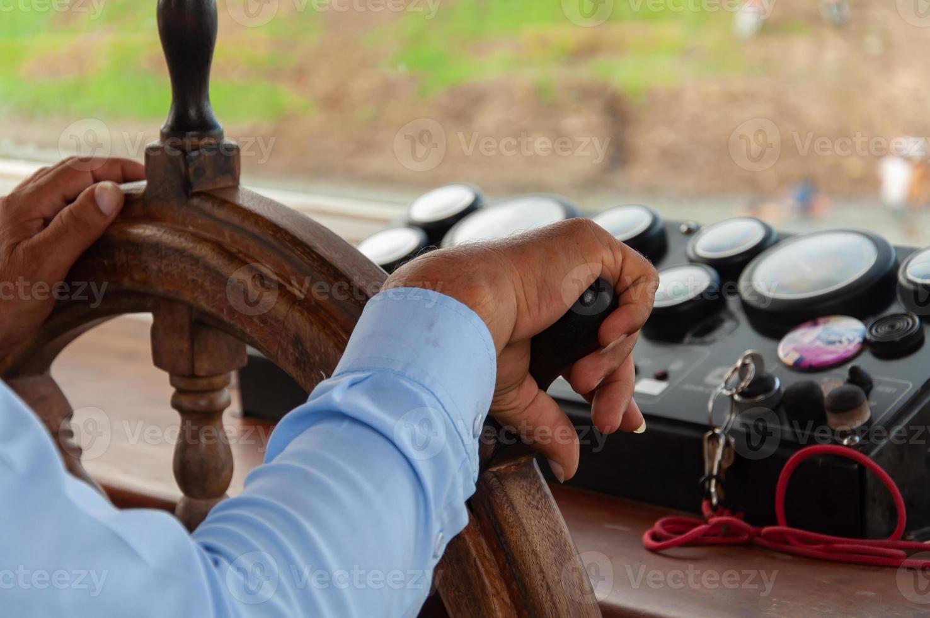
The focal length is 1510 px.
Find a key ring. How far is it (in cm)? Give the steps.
Position in the image: (731, 391)
Edges: (711, 430), (750, 350)
Apparent size = √((750 − 711)² + (430 − 350)²) = 89 px
Actual size ≈ 6.8 cm
Distance = focal length × actual size ÷ apparent size = 1510 × 6.8 ÷ 89 = 115.4 cm
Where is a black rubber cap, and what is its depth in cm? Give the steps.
Position in the image: (895, 335)
Edges: (866, 342), (922, 328)
Apparent size = √((922 − 866)² + (342 − 328)²) = 58 px
Actual size ≈ 4.4 cm
Distance = focal length × actual size ÷ apparent size = 1510 × 4.4 ÷ 58 = 114.6 cm
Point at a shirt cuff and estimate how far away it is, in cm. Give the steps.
Position in the image: (430, 353)
Edges: (367, 304), (489, 401)
Apparent size = √((489 − 367)² + (401 − 304)²) = 156 px
Actual size ≈ 8.5 cm
Distance = focal length × actual size ÷ apparent size = 1510 × 8.5 ÷ 156 = 82.3 cm
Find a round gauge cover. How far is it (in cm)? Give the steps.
Position in the image: (818, 277)
Edges: (740, 291), (895, 262)
Apparent size = √((895 − 740)² + (291 − 262)²) = 158 px
Actual size ≈ 12.8 cm
Distance = focal length × actual size ÷ apparent size = 1510 × 12.8 ÷ 158 = 122.3 cm
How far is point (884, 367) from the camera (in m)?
1.123
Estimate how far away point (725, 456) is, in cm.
112.3
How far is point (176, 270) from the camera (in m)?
0.960
